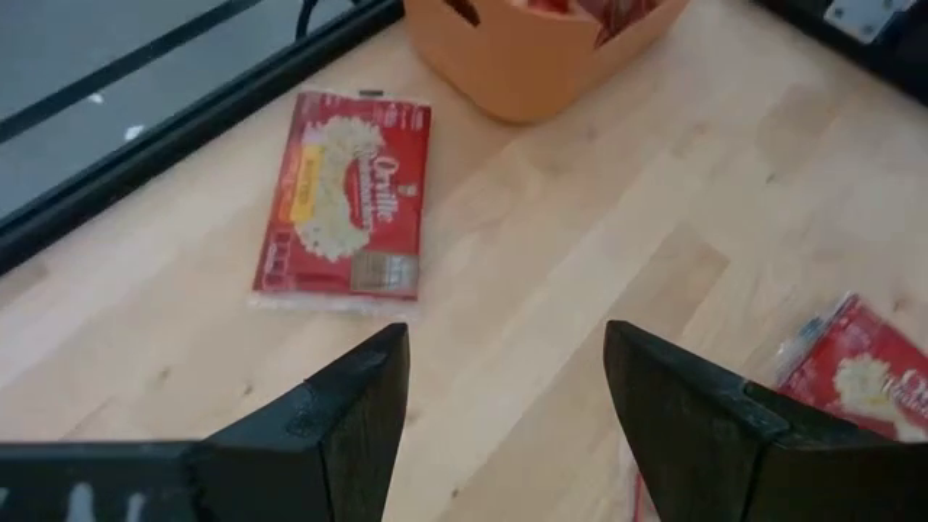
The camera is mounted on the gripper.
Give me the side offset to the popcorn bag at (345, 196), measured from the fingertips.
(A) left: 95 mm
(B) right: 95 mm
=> A
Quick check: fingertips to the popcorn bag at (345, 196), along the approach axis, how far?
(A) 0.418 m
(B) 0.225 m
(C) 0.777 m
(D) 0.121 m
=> B
